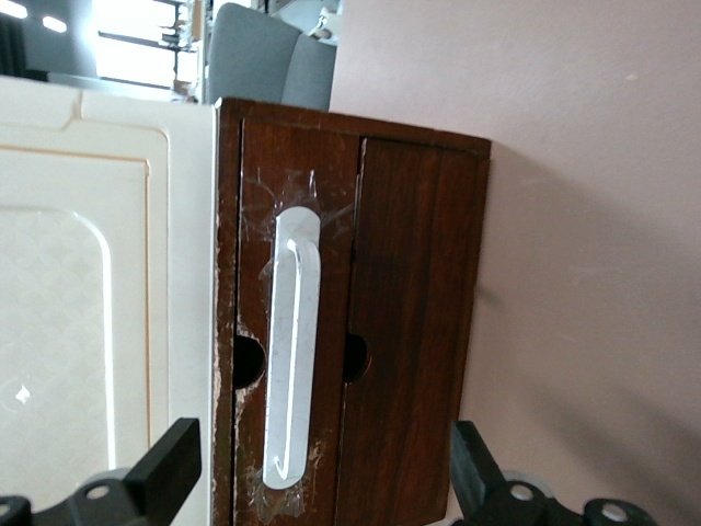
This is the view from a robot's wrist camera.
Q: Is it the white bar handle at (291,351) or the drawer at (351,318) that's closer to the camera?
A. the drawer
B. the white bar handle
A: B
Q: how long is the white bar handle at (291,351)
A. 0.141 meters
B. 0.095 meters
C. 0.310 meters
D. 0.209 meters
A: D
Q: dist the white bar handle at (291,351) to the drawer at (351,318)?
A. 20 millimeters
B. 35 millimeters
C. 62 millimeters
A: C
